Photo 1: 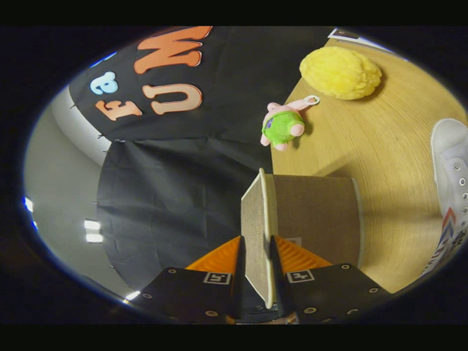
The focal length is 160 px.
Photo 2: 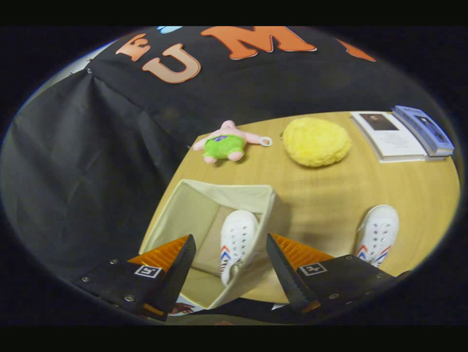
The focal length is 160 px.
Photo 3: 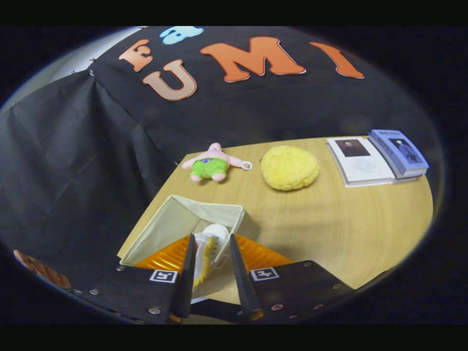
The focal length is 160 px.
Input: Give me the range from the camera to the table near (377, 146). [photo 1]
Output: 6.0 in.
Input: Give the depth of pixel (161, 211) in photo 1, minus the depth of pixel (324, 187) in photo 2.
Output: 21.2 in.
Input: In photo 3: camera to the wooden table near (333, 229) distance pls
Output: 11.8 in.
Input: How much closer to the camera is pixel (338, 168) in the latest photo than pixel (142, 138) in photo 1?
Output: 19.7 in.
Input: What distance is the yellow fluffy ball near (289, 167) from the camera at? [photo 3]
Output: 15.2 in.
